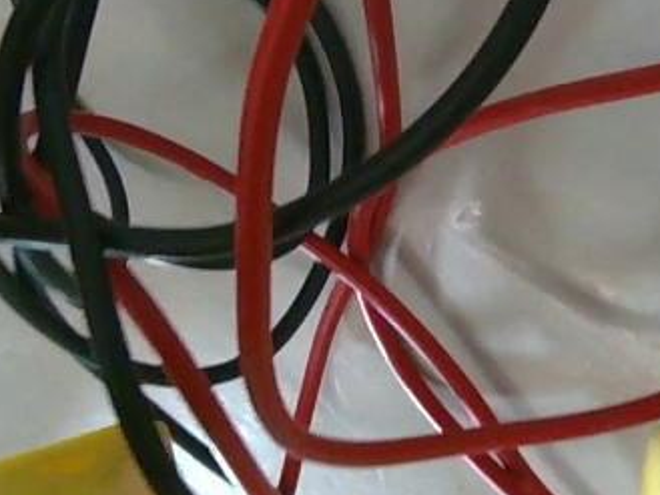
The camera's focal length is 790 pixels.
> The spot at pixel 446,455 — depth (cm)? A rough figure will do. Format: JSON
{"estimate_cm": 12}
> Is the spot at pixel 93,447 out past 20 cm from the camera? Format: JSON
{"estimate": false}
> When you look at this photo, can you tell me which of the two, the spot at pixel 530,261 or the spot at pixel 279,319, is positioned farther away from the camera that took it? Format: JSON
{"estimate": "spot at pixel 279,319"}
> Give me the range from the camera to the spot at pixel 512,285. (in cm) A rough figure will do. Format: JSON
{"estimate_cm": 11}
